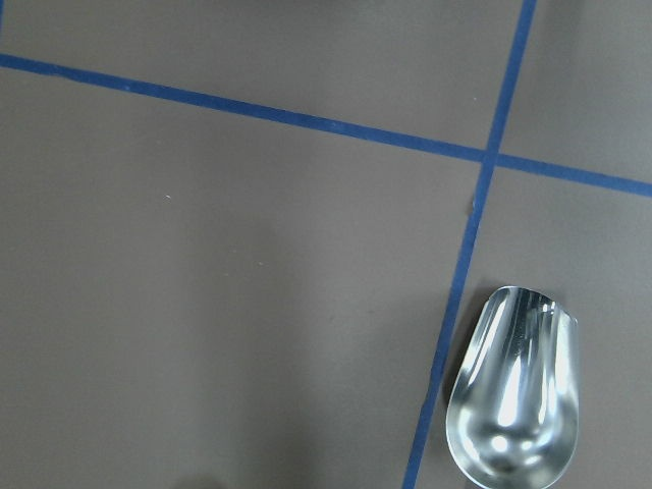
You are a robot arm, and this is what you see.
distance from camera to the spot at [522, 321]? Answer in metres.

0.39

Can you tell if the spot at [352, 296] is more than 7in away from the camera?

yes

